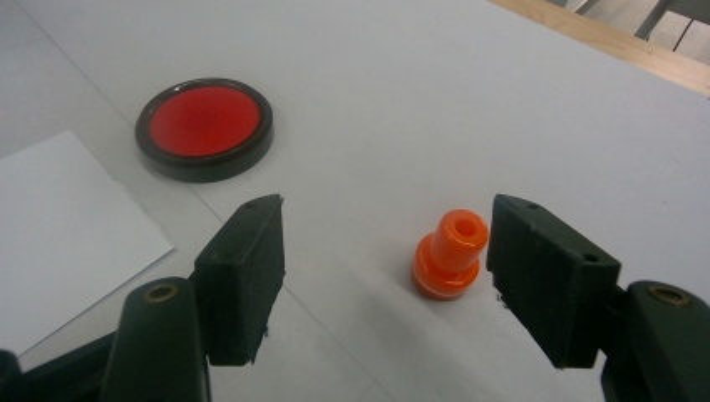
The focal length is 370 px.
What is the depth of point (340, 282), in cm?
15.3
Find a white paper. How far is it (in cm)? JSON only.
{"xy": [82, 238], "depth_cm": 15.8}
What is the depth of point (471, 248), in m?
0.13
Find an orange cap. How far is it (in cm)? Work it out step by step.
Pixel: (444, 265)
Edges: (419, 245), (477, 262)
Size in the image = sqrt((477 - 419)**2 + (262 - 245)**2) = 60 px
True size ~ 2.3 cm
Distance = focal length * true size / size in the image = 370 * 2.3 / 60 = 14.2 cm
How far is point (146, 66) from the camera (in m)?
0.23
